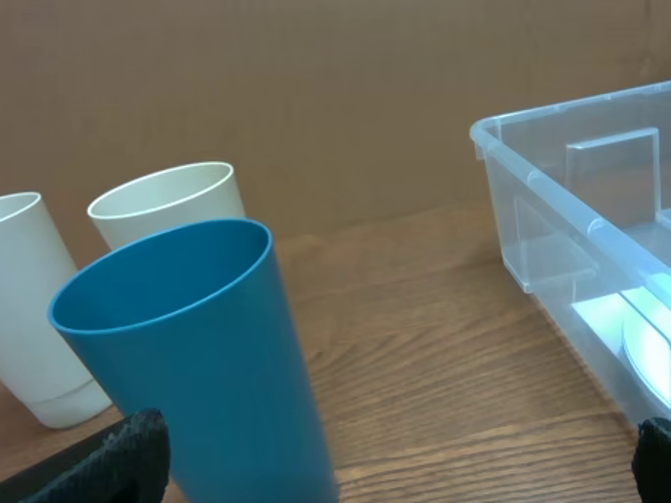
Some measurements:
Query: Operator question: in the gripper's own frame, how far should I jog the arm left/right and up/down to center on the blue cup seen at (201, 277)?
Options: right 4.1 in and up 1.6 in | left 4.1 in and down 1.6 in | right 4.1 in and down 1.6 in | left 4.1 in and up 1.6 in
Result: left 4.1 in and down 1.6 in
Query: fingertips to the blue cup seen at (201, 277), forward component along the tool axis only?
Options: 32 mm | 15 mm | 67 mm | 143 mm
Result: 143 mm
